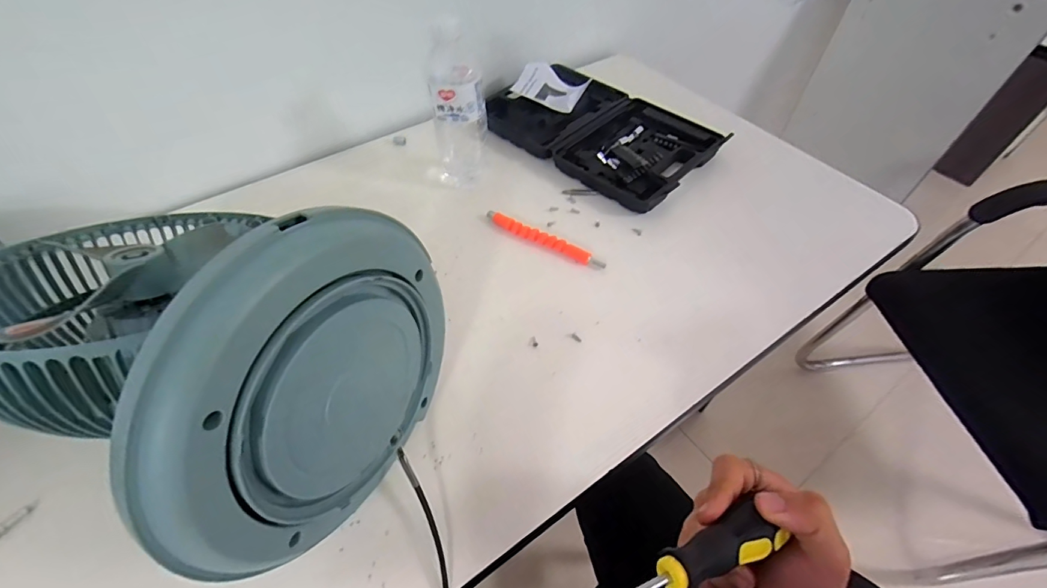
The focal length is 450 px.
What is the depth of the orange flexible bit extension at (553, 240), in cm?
57.0
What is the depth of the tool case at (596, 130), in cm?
69.4
